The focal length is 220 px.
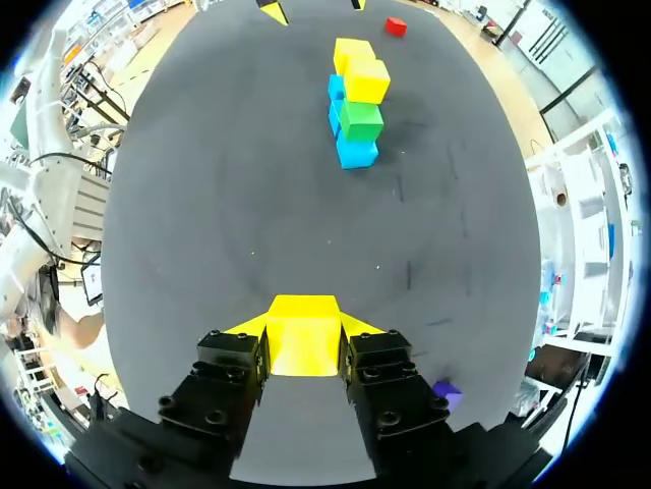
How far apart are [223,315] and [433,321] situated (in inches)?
8.49

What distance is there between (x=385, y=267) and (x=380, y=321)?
0.173 ft

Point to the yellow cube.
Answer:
[302,348]

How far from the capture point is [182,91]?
0.222 m

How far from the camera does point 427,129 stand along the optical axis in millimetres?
215

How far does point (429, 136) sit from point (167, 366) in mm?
422

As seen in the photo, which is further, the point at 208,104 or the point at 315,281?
the point at 208,104

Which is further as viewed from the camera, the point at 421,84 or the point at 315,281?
the point at 421,84

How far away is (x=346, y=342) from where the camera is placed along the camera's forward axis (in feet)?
0.250

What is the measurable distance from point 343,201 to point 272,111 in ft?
0.439

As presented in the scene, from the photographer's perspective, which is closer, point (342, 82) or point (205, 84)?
point (342, 82)

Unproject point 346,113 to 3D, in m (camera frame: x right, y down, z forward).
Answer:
(0.029, -0.102, 0.154)

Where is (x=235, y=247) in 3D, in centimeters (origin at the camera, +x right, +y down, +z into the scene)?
(-7.2, 0.9, 19.6)

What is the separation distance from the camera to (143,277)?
19.0 cm

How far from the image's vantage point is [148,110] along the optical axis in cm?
21.9

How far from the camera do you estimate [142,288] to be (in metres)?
0.189

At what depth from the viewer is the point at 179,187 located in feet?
0.665

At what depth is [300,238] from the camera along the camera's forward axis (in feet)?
0.648
